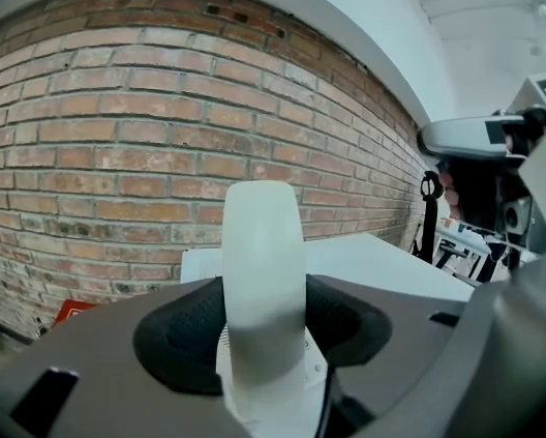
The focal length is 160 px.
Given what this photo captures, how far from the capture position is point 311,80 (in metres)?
0.349

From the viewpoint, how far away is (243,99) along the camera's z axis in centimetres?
29.7

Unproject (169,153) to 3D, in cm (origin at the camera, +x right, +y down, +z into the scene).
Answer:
(-22.0, -13.5, 27.1)

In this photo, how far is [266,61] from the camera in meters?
0.278

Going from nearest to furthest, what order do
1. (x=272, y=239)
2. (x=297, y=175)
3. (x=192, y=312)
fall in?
1. (x=192, y=312)
2. (x=272, y=239)
3. (x=297, y=175)

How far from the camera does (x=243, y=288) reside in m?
0.083

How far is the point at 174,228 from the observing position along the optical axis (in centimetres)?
33.1

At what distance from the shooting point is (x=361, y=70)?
16.04 inches

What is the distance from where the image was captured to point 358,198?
2.019 ft

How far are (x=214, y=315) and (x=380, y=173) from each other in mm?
827

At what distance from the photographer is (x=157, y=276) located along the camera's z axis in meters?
0.349

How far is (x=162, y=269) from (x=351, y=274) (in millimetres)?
510

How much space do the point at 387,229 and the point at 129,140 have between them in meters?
1.229

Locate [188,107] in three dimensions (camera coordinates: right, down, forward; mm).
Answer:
(-177, -235, 252)

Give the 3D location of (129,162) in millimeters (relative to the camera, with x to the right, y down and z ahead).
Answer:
(-299, -112, 236)

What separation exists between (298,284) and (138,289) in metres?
0.485

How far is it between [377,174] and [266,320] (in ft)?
2.586

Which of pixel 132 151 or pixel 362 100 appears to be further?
pixel 362 100

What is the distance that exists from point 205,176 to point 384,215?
0.916 meters

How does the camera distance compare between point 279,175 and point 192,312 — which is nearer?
point 192,312

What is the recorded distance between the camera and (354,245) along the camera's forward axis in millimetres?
582

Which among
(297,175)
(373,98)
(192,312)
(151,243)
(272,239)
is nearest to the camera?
(192,312)

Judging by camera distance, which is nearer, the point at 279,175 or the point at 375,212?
the point at 279,175
